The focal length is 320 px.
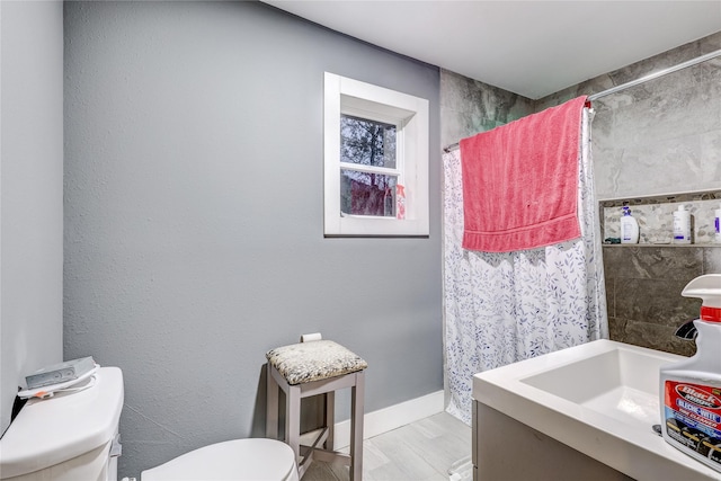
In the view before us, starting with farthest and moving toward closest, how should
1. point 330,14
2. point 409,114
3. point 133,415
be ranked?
1. point 409,114
2. point 330,14
3. point 133,415

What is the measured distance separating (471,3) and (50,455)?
2.16 metres

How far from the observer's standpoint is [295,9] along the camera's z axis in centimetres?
162

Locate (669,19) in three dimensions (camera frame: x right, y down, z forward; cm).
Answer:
(159, -113, 165)

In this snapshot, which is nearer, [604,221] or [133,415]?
[133,415]

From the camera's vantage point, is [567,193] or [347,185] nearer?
[567,193]

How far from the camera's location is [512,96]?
253 centimetres

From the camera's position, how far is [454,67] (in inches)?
84.9

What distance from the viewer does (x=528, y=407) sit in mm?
814

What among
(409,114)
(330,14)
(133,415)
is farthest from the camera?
(409,114)

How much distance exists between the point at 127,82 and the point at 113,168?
1.18 ft

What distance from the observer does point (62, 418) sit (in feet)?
2.51

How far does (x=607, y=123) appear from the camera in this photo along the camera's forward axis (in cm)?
217

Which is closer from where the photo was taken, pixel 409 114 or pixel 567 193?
pixel 567 193

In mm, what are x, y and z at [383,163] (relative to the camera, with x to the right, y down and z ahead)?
(151, -503, 2117)

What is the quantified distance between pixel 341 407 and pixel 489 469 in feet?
3.44

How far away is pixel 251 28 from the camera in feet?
5.15

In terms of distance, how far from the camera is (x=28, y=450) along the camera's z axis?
0.65 meters

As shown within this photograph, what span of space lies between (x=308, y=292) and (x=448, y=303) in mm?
996

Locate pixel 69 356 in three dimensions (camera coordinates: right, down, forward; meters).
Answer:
(-1.10, 0.44, 1.22)

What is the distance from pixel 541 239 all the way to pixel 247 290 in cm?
147

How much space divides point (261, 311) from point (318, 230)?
0.50m

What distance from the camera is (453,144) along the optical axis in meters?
2.16
